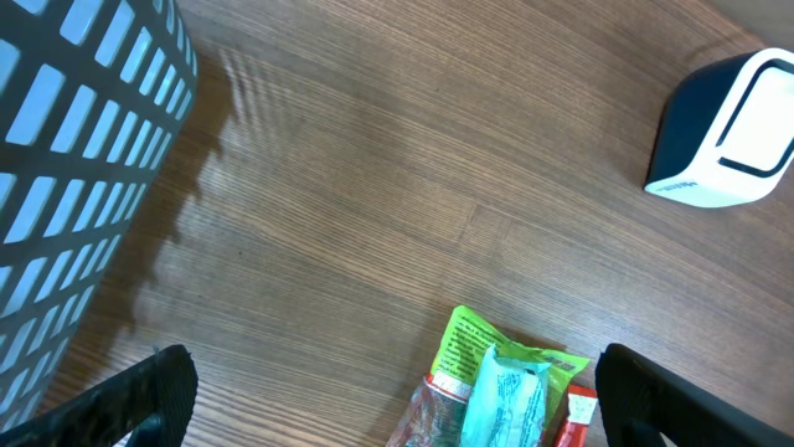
Is the gap between the fingertips and the white barcode scanner at pixel 723,149 smaller than 30 centimetres? Answer: No
Check the distance from my fingertips to the green packet at pixel 469,334. Answer: Around 25.4 centimetres
